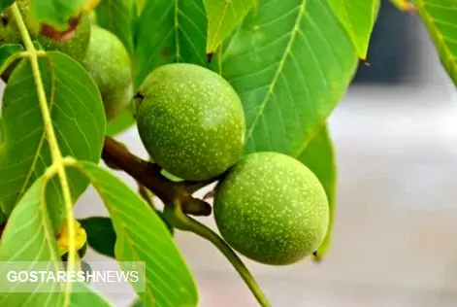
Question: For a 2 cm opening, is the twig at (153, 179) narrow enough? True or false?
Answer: true

